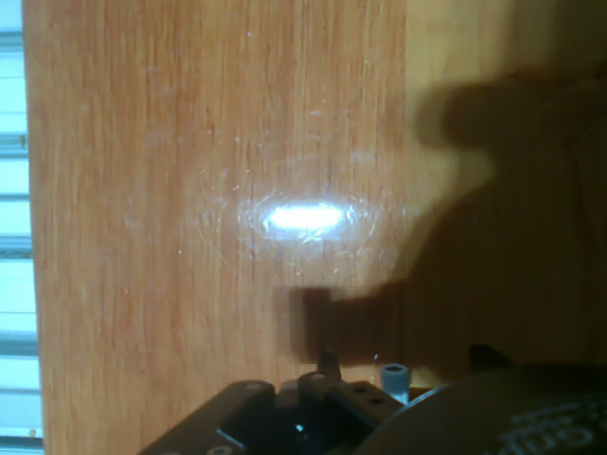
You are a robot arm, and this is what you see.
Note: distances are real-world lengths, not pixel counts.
[request] What distance is there between the spot at pixel 189,252 and the spot at pixel 423,181? Roughly is fine.
[reply] Around 4 inches.
[request] From where this photo was taken, how far away is the spot at pixel 219,169? Roughly is fine.
[reply] Around 10 inches.
[request] Say whether the spot at pixel 543,243 is located less than 5 inches from the camera that shot this. (Y/N)
[reply] N.
[request] From the spot at pixel 376,255, how far is the spot at pixel 219,169? Roughly is fine.
[reply] Around 3 inches.
[request] Give me the depth of the spot at pixel 189,252. Roughly is fine.
[reply] Around 10 inches.
[request] Judge whether the spot at pixel 316,305 lies more than 19 inches away from the camera. (Y/N)
[reply] N.
[request] At what distance from the camera does the spot at pixel 376,255 appear? Roughly is fine.
[reply] Around 10 inches.
[request] In three-dimensional space, how far apart are the spot at pixel 543,243 and the spot at pixel 316,305? Roughly is fine.
[reply] Around 4 inches.
